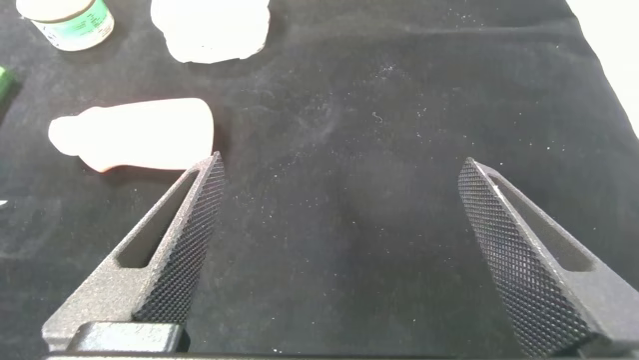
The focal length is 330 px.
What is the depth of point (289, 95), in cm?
27.4
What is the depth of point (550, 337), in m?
0.078
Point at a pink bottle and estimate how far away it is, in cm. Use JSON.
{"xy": [135, 133], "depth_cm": 22.7}
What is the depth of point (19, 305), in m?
0.204
